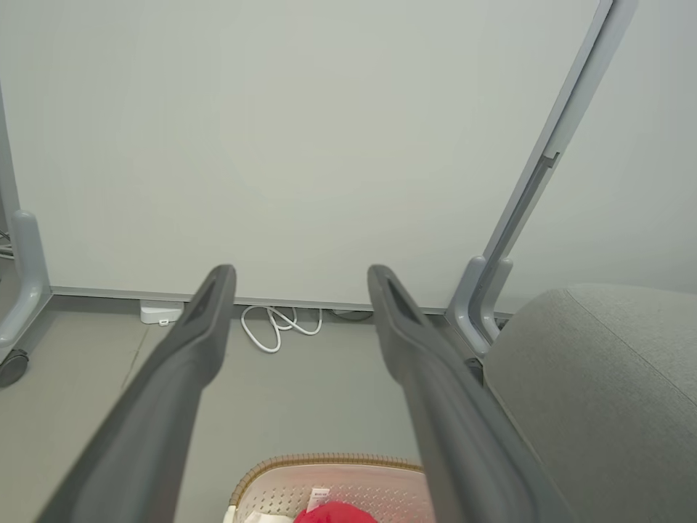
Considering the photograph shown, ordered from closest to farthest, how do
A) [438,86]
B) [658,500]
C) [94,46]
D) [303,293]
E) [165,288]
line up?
[658,500]
[94,46]
[438,86]
[165,288]
[303,293]

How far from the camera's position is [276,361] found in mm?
751

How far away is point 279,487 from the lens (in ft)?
1.43

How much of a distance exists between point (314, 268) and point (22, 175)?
0.57 m

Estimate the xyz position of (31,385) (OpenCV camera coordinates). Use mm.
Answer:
(-547, 216, 553)

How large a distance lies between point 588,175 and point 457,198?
1.010 ft

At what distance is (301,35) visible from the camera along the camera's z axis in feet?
1.77

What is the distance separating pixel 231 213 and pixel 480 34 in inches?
21.28

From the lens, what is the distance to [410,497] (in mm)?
477

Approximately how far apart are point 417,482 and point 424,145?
55.7cm

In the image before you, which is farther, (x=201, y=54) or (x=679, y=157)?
(x=679, y=157)

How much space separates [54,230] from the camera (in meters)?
0.60

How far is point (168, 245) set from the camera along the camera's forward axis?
67.0 cm

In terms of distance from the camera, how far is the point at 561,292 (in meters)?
0.62

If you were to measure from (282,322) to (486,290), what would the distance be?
51.8 cm

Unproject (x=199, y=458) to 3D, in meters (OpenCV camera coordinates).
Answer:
(-0.232, 0.310, 0.537)

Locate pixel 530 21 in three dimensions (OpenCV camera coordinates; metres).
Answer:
(0.314, -0.415, 0.613)

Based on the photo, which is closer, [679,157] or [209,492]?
[209,492]

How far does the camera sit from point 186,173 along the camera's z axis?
0.61 meters

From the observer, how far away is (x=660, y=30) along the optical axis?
667 millimetres

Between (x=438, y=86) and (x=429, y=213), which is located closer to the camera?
(x=438, y=86)

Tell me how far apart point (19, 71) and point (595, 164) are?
43.05 inches

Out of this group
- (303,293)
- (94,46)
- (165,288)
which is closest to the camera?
(94,46)
